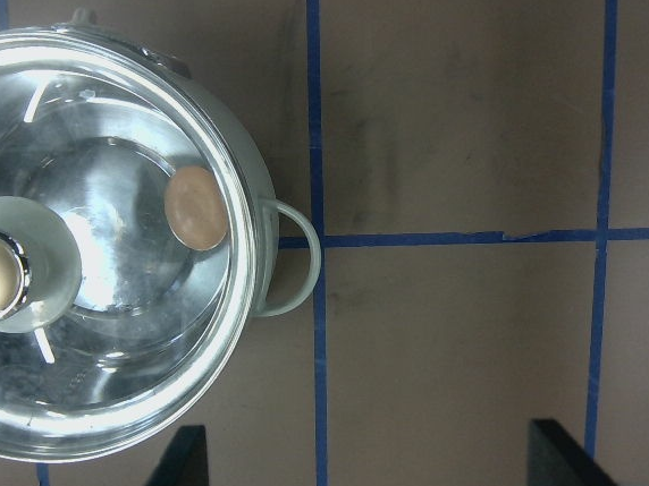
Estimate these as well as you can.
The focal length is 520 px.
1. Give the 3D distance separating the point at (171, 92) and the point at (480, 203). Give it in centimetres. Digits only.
25.9
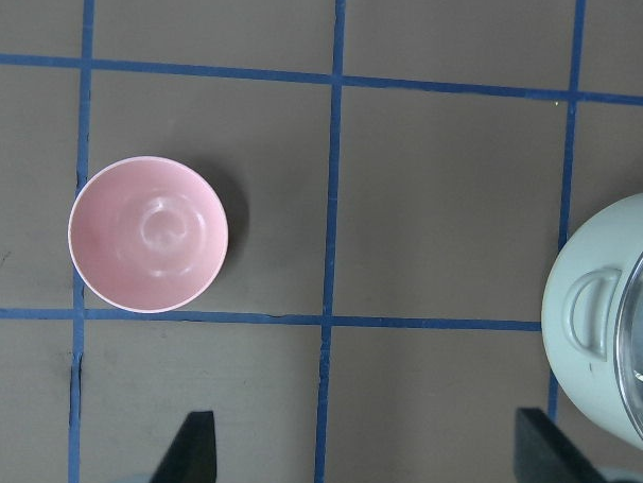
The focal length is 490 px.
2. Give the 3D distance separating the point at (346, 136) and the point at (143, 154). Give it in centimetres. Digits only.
19.8
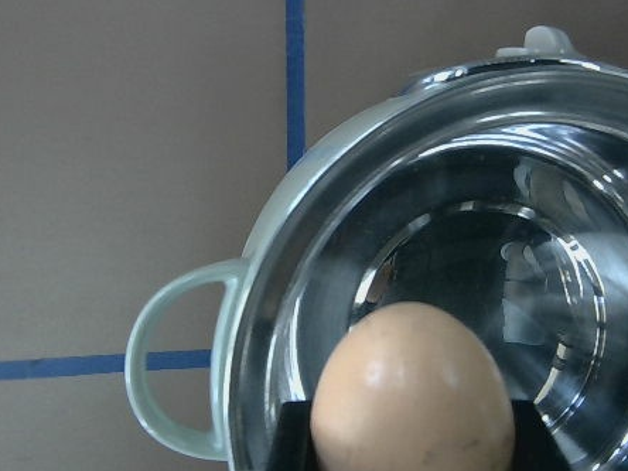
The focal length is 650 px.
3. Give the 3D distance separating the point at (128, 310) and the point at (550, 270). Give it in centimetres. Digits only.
22.6
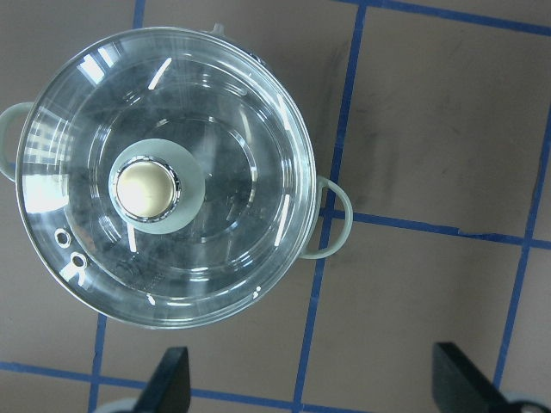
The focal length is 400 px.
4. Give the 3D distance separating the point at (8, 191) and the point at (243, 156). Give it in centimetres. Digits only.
28.3
